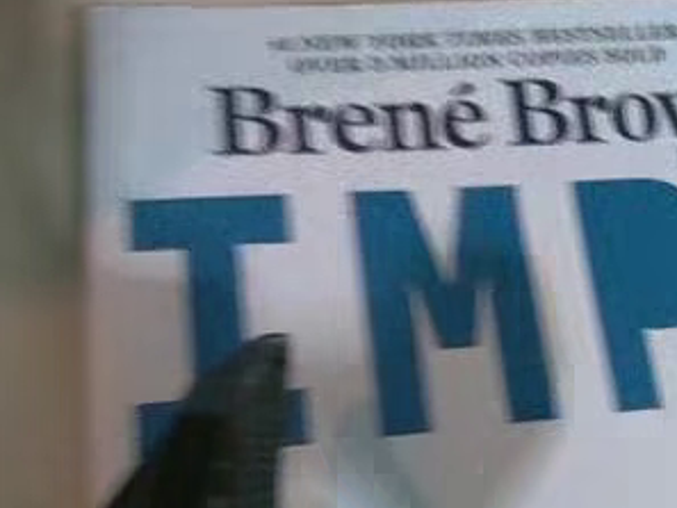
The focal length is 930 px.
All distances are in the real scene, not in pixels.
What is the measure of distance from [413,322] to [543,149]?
41 mm

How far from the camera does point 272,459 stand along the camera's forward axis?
102 millimetres

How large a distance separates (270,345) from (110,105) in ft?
0.215

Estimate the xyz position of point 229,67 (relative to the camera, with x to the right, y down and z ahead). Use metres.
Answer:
(-0.018, -0.032, 0.158)

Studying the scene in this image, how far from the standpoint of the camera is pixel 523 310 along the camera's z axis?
152 millimetres

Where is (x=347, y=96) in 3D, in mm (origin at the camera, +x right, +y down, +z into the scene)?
(2, -27, 160)

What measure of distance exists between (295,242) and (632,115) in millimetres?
69

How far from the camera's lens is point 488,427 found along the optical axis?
5.69 inches

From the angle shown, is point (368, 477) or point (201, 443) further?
point (368, 477)

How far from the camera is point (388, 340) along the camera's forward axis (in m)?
0.146

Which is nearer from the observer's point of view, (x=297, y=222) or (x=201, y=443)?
(x=201, y=443)

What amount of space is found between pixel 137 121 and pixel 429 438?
6.8cm

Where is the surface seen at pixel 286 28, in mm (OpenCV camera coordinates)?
(-9, -39, 162)

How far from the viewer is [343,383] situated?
0.143 m

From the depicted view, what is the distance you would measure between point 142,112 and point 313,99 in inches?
1.11

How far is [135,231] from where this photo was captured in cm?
14.5

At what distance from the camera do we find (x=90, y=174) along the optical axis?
0.487ft

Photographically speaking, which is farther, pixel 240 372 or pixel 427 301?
pixel 427 301

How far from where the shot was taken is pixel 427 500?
0.139 metres

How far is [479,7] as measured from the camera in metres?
0.171
